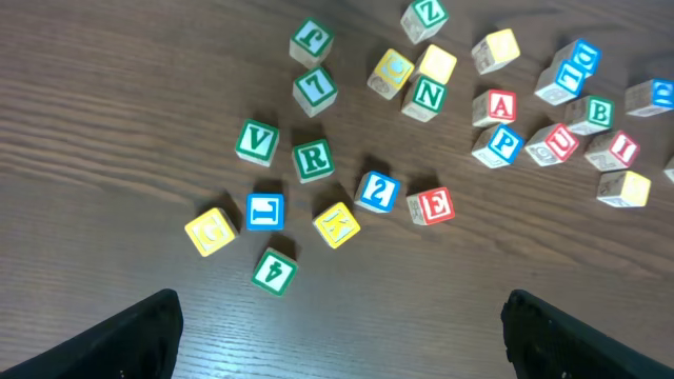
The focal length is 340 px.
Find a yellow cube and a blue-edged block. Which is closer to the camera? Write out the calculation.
Yellow cube: pixel (436, 63), depth ≈ 32.5 cm
Blue-edged block: pixel (265, 204), depth ≈ 28.7 cm
Comparison: 28.7 < 32.5
Closer: blue-edged block
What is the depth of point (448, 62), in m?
0.327
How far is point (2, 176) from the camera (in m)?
0.283
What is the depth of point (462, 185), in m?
0.351
